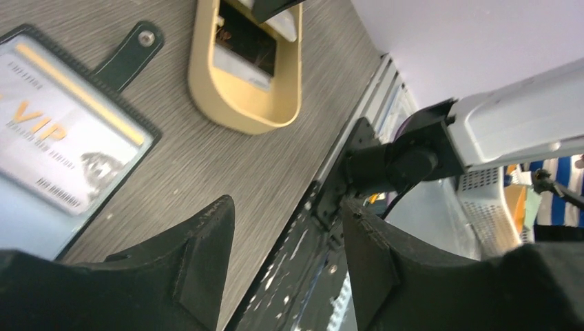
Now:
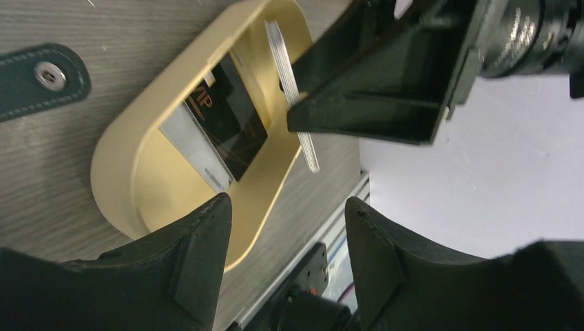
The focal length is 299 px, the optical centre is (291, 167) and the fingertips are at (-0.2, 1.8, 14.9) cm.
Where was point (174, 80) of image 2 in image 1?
[203, 31]
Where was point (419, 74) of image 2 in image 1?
out of view
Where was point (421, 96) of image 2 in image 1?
out of view
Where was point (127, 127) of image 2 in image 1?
[198, 71]
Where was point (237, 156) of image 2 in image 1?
[263, 62]
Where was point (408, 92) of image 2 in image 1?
out of view
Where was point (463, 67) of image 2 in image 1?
out of view
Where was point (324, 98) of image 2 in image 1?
out of view
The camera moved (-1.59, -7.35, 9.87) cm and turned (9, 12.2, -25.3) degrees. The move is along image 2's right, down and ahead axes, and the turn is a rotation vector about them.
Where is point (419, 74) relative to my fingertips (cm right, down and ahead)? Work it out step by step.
Match in image 1: out of view, so can't triangulate
Depth ~ 15.5 cm
Right of the camera = (x - centre x) * depth / focal length = (419 - 291) * 15.5 / 299 = 6.6 cm
Down from the camera = (y - centre y) * depth / focal length = (74 - 167) * 15.5 / 299 = -4.8 cm
Offset = (right, down, depth) - fingertips = (6.6, -4.8, 15.5) - (-0.2, 1.8, 14.9) = (6.8, -6.6, 0.6) cm
Would closing now pinch that exact spot? no
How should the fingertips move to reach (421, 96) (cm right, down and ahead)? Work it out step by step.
Match in image 1: out of view, so can't triangulate
Depth ~ 15.8 cm
Right of the camera = (x - centre x) * depth / focal length = (421 - 291) * 15.8 / 299 = 6.9 cm
Down from the camera = (y - centre y) * depth / focal length = (96 - 167) * 15.8 / 299 = -3.8 cm
Offset = (right, down, depth) - fingertips = (6.9, -3.8, 15.8) - (-0.2, 1.8, 14.9) = (7.1, -5.6, 0.9) cm
Would closing now pinch that exact spot? no
